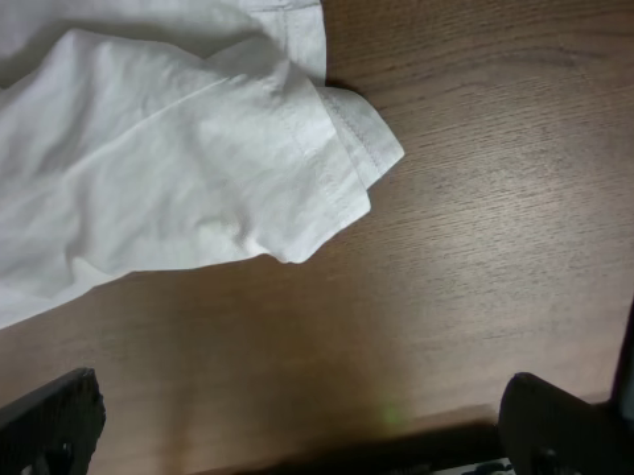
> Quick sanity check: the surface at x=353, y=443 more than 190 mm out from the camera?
yes
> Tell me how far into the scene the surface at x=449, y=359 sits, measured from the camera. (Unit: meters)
0.342 m
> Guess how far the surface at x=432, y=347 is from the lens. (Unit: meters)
0.334 m
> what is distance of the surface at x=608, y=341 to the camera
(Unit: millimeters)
349 mm
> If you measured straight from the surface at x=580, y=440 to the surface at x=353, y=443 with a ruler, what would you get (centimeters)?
35.8 cm
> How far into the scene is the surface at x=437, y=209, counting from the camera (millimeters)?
268 mm
